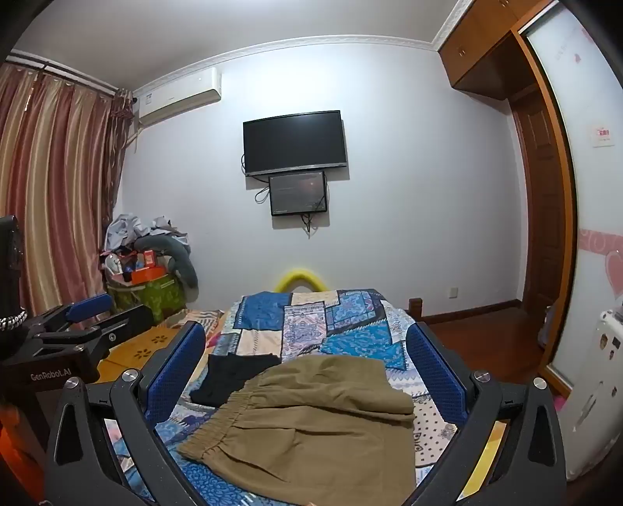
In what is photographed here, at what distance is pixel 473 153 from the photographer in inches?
60.36

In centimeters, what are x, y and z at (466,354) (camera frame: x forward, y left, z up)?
(129.9, -113.0, -66.3)

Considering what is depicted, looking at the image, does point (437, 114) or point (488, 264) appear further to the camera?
point (488, 264)

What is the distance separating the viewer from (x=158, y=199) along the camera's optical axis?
5.999 ft

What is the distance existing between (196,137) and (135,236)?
0.981 metres

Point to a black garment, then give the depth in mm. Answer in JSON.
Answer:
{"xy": [230, 374], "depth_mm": 666}

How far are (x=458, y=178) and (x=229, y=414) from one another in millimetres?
2090

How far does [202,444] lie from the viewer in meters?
0.279

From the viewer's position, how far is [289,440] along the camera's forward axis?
289mm

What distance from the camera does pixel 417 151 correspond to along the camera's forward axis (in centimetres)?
158.6

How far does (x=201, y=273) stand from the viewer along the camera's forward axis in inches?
74.48

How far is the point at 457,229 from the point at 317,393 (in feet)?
5.974

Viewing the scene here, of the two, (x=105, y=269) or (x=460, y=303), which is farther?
(x=460, y=303)

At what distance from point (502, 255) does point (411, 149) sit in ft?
4.236

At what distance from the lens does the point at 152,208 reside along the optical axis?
6.053 feet

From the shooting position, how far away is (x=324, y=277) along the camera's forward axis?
1.814 m

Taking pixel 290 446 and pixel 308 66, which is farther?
pixel 308 66

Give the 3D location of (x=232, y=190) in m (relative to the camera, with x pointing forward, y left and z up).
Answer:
(1.765, 0.558, 0.535)
